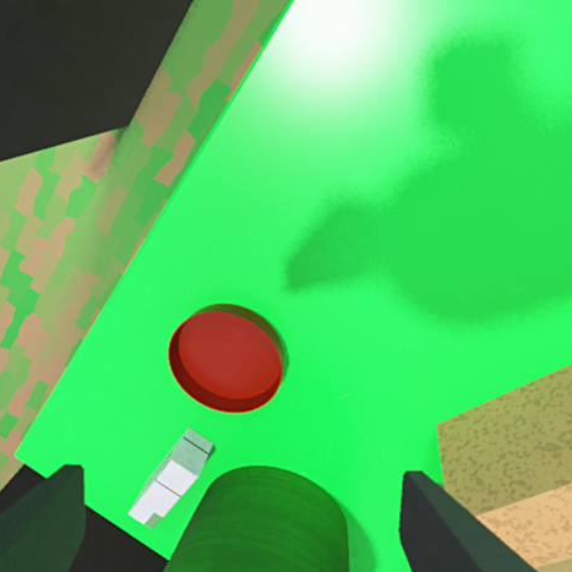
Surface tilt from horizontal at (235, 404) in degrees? 82
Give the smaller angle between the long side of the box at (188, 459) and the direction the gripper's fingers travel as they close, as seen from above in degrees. 59
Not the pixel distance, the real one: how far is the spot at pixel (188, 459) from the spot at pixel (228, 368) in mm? 65
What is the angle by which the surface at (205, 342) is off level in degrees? 0
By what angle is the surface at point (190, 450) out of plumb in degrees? 0
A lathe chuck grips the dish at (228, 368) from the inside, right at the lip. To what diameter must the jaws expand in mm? 66
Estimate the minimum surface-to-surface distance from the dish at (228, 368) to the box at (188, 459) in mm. 35
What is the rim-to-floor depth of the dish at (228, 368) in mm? 11
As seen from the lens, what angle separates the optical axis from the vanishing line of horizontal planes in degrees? 64
